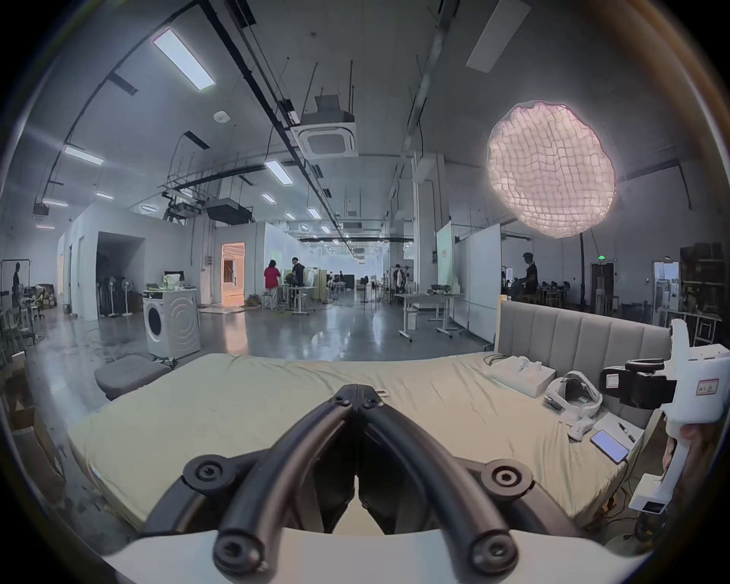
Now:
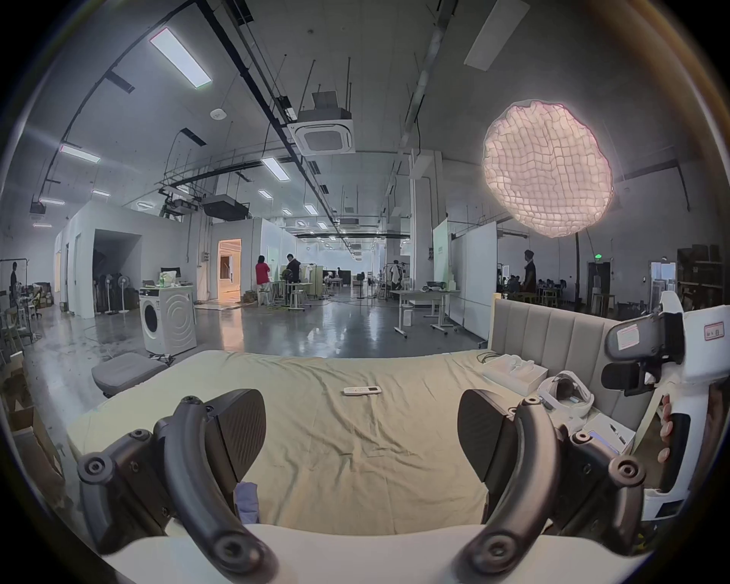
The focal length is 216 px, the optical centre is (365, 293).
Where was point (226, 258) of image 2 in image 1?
[229, 262]
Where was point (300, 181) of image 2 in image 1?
[304, 184]
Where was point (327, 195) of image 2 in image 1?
[330, 198]
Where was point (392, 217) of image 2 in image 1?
[395, 220]
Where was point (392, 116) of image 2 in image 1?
[394, 119]
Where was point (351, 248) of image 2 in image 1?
[354, 252]
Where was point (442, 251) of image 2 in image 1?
[446, 254]
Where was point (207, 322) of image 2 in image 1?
[211, 326]
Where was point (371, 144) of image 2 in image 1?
[374, 147]
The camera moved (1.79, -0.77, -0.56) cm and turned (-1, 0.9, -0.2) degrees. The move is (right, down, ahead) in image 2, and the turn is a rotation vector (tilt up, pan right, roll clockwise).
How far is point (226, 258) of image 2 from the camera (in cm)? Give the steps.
Same point in image 1: (229, 262)
Lens distortion: too large to triangulate
Depth by eye ≈ 687.1 cm
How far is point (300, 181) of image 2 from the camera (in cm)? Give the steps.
Same point in image 1: (304, 184)
Lens distortion: too large to triangulate
Depth by eye ≈ 662.8 cm
